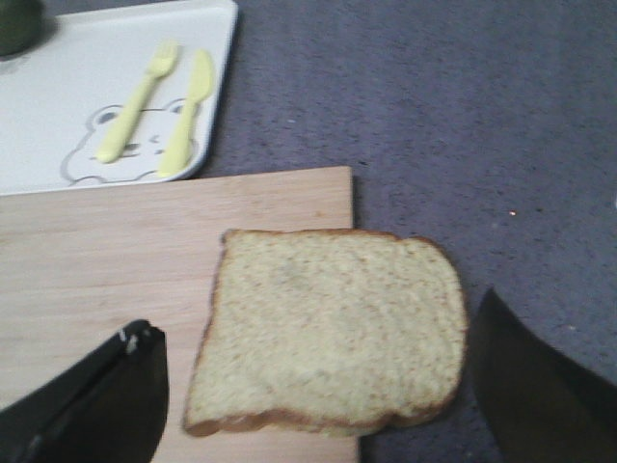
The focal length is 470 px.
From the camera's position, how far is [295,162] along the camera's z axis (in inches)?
14.84

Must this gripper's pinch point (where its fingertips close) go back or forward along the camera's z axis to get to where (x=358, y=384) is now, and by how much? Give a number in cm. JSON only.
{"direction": "forward", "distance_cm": 12.3}

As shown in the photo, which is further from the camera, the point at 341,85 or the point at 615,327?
the point at 341,85

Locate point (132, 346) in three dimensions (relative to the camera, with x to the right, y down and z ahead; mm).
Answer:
(-36, 26, 99)

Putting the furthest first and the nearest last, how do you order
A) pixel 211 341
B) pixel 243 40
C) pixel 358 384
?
pixel 243 40
pixel 211 341
pixel 358 384

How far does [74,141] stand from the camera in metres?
0.424

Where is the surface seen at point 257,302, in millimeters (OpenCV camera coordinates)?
(-28, 48, 277)

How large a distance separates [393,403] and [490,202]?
16.5 cm

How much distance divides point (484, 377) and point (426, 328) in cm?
14.8

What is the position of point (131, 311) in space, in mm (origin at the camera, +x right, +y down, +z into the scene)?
(-110, 57, 301)

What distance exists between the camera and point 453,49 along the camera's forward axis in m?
0.436

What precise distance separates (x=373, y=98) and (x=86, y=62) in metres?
0.307

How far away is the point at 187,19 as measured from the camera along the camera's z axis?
0.521 m

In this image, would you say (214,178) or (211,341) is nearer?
(211,341)

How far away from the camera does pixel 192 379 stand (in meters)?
0.259

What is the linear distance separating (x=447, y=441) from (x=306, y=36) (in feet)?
1.269

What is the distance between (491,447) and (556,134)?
23.3cm

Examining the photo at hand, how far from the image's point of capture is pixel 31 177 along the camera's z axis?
1.324 ft

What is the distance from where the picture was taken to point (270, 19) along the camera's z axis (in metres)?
0.508

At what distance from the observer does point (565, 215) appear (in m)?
0.316

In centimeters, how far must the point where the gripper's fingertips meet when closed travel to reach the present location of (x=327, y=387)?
13.6

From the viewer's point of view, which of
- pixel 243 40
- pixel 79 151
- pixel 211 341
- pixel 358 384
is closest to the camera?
pixel 358 384

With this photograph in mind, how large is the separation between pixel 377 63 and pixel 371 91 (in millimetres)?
40

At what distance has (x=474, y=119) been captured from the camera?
38.0 centimetres

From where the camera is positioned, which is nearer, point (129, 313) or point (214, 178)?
point (129, 313)

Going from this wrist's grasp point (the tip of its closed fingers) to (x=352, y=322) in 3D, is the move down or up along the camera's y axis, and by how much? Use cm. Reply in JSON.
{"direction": "down", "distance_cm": 2.4}

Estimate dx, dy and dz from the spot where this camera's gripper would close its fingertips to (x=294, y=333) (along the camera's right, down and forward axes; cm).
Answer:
(-0.9, 3.0, 14.5)
